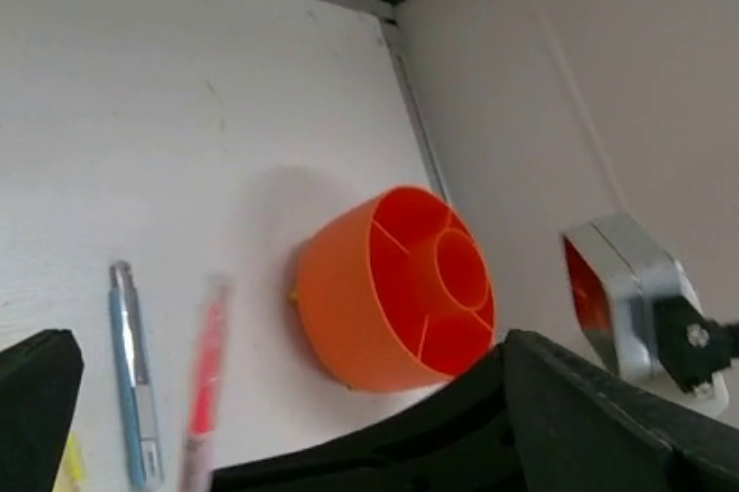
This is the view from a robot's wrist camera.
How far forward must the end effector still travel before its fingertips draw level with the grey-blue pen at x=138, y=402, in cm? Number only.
12.3

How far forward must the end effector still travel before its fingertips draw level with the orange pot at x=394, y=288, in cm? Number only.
22.9

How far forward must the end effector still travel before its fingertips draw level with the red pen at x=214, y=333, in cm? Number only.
19.1

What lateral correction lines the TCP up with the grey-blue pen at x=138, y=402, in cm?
left: 10.1

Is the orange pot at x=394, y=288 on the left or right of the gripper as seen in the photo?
right

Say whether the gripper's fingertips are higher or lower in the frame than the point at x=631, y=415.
higher

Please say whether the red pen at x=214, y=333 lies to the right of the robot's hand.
nope

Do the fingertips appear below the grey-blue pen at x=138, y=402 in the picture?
nope

